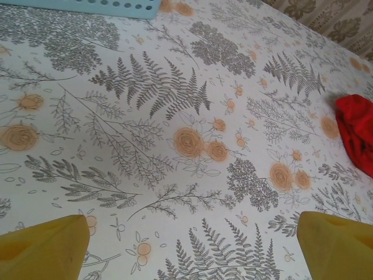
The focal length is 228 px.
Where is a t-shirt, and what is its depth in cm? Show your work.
Location: (356, 131)
Edges: (353, 94), (353, 163)
Apparent size = 163 − 94 = 69 px
Physical size ≈ 12.6 cm
Depth = focal length × physical size ÷ apparent size = 228 × 12.6 ÷ 69 = 41.6 cm
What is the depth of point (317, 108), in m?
0.42
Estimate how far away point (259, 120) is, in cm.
35.0
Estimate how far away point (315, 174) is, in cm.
35.5
